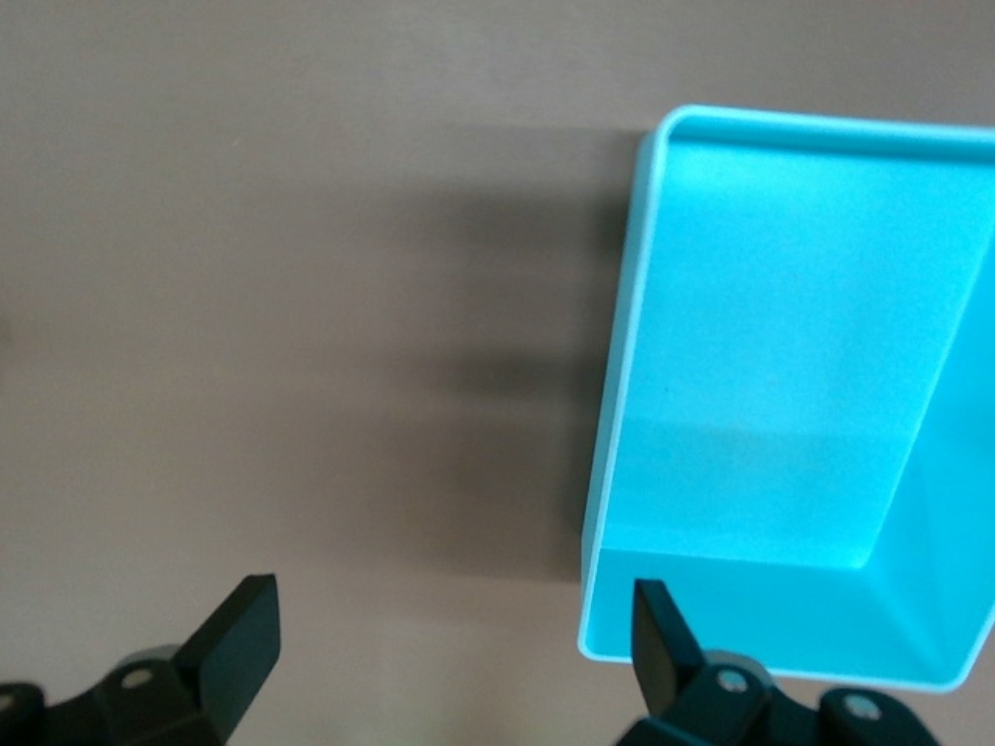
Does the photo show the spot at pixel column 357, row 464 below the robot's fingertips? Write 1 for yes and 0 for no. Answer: 0
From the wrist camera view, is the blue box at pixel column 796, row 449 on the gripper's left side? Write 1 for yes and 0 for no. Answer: 0
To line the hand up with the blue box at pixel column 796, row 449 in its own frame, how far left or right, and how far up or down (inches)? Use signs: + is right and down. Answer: (8.8, 0.9)
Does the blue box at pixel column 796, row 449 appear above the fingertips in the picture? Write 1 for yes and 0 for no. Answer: 1
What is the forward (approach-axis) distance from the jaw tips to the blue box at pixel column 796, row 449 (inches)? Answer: 10.2
